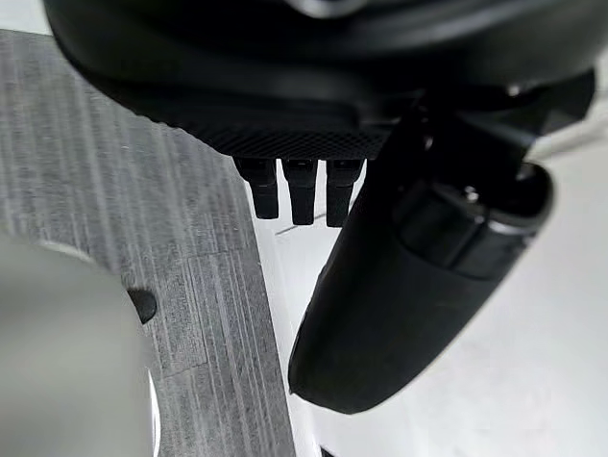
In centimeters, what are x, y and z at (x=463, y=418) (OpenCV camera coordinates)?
(16.5, 19.6, 28.0)

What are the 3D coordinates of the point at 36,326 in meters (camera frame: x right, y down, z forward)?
(-0.126, 0.047, 0.139)

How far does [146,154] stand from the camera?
0.59 m

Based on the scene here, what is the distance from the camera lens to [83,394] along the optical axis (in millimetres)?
137

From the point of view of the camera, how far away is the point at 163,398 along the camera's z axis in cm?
52.9

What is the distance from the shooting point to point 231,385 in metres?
0.59

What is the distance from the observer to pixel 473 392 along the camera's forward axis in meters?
0.27

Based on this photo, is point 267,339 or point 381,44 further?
point 267,339

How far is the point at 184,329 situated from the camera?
568mm

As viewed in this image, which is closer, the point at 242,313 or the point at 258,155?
the point at 258,155

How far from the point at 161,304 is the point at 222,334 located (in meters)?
0.13

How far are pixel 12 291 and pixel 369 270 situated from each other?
0.18 m

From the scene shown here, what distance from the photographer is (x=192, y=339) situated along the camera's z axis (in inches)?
22.53

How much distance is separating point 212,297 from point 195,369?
5.55 inches

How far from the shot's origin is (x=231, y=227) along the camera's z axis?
0.66 metres

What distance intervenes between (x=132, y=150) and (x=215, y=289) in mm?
312

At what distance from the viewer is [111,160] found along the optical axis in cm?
55.9

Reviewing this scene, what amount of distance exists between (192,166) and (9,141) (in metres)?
0.28

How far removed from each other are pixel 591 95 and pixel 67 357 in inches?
8.85

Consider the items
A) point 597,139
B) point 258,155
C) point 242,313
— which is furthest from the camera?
point 242,313

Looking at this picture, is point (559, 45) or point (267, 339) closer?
point (559, 45)

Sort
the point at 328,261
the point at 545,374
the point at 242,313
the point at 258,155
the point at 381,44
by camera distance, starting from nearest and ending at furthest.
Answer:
the point at 381,44, the point at 328,261, the point at 258,155, the point at 545,374, the point at 242,313

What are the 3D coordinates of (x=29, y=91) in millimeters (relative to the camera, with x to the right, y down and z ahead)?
(-466, -231, 515)
